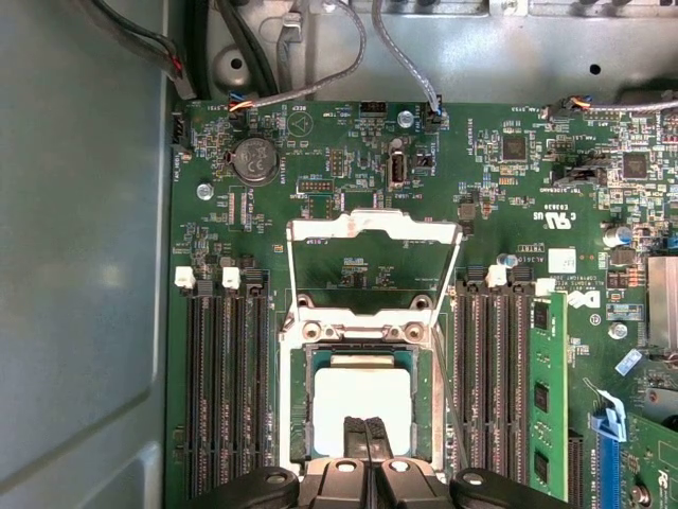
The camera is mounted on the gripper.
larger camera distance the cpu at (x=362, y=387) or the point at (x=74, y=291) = cpu at (x=362, y=387)
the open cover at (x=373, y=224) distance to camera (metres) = 0.143
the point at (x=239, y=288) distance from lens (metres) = 0.188
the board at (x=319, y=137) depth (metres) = 0.199
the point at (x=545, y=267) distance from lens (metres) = 0.197
